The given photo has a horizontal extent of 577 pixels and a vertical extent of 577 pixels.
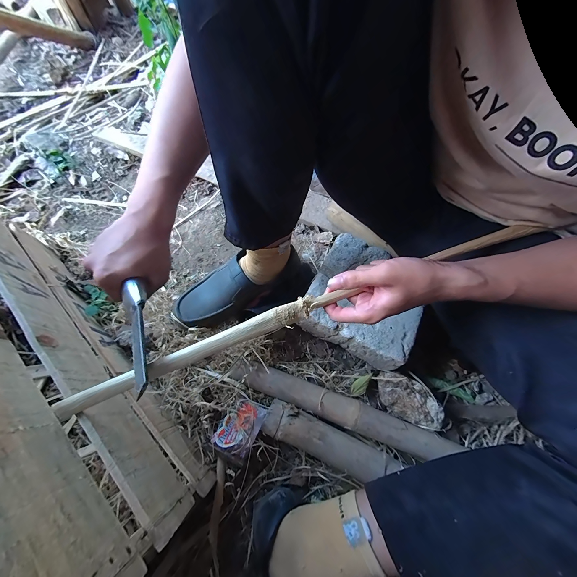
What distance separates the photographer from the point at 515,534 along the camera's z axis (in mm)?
242

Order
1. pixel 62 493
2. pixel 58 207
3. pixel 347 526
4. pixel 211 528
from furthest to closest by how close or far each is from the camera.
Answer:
pixel 58 207, pixel 211 528, pixel 347 526, pixel 62 493

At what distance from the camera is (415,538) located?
0.878 feet

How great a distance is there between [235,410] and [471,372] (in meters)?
0.452

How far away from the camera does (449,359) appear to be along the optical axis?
0.485 m

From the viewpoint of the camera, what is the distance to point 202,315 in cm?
45.5

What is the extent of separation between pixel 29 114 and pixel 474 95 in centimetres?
112.3

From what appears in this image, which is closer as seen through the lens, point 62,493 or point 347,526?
point 62,493

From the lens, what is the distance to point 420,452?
15.45 inches

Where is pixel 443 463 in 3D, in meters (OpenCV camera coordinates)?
(0.206, 0.232, 0.323)

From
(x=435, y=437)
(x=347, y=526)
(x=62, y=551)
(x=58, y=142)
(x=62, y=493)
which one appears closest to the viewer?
(x=62, y=551)

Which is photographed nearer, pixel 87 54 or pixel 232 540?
pixel 232 540

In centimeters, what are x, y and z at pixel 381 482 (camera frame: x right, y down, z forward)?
(12.8, 26.8, 33.7)

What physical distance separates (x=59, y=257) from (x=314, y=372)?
0.594 metres

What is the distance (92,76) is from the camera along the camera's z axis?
803 millimetres

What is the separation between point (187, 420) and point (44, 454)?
0.813 feet

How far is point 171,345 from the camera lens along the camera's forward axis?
0.437 m

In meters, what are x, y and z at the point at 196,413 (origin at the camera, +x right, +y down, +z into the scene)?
(-0.154, 0.208, 0.408)

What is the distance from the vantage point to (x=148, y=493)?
236 millimetres

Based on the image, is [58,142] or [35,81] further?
[35,81]

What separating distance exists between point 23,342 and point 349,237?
68.4 centimetres

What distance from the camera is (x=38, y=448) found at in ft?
0.587

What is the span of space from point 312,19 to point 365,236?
410 millimetres
